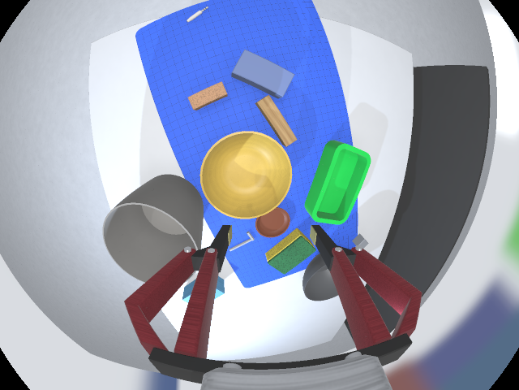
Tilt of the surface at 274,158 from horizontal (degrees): 46 deg
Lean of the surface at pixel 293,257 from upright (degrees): 90 deg
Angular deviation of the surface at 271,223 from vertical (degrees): 90 deg
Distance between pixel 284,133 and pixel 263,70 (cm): 9.8 cm
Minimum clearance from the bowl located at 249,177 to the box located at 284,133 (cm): 1.2 cm
